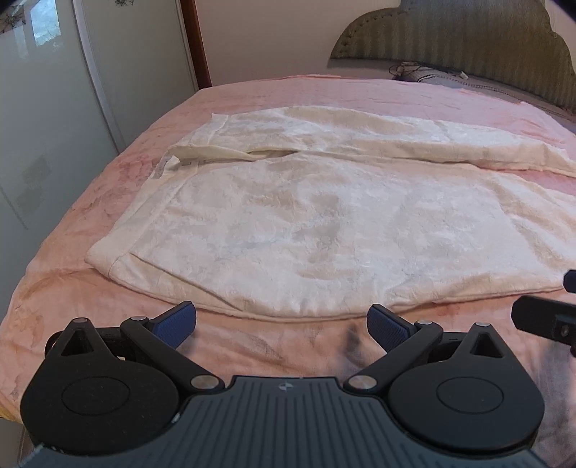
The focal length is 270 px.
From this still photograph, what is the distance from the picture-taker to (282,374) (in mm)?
151

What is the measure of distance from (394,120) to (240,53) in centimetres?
136.2

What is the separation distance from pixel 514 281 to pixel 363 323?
13.7 cm

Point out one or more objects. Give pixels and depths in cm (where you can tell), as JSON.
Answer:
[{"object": "pink bedspread", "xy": [90, 299], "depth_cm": 19.5}, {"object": "grey pillow", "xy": [432, 77], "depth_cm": 92.3}, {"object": "padded headboard", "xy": [468, 36]}]

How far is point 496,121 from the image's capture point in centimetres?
44.6

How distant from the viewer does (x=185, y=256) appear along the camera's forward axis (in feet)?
0.693

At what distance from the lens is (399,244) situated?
207 millimetres

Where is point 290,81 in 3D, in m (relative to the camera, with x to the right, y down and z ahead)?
(0.016, -0.446, 0.651)

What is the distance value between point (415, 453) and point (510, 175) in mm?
397

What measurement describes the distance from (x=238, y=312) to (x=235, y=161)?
20.6 centimetres

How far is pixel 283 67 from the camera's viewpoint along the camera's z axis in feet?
4.373

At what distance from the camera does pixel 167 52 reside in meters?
1.022

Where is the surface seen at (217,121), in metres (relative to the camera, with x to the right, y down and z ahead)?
(-0.121, -0.219, 0.440)

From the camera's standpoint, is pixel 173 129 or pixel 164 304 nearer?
pixel 164 304

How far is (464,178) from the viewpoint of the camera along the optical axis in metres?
0.272

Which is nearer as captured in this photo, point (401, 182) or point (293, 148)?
point (401, 182)

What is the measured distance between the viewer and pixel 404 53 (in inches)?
44.58

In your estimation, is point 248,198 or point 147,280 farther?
point 248,198
